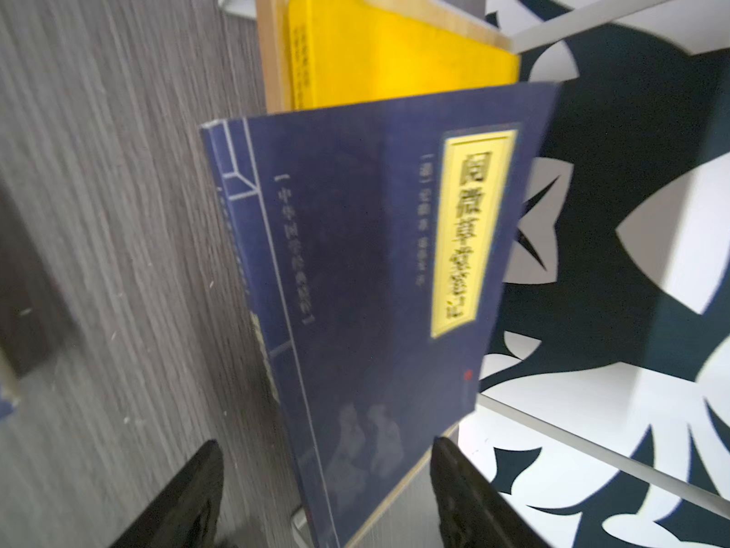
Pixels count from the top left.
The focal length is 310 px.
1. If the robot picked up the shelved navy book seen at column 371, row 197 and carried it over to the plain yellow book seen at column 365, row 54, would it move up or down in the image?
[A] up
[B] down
[A] up
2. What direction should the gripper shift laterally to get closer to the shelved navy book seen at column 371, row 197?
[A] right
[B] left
[A] right
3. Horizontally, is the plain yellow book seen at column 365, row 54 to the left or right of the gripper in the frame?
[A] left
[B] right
[B] right
